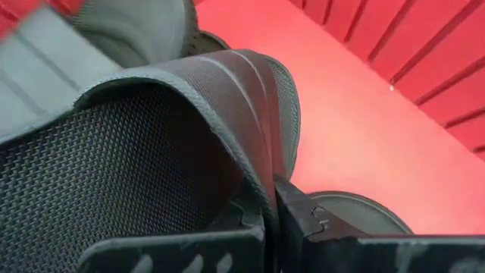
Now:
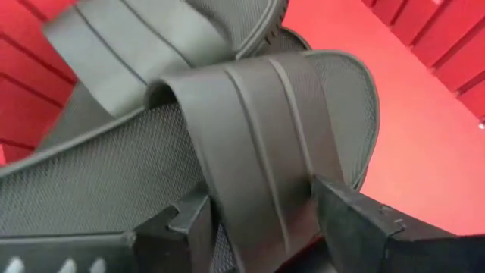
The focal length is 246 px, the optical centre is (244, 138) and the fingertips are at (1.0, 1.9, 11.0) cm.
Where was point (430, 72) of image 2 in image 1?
[365, 64]
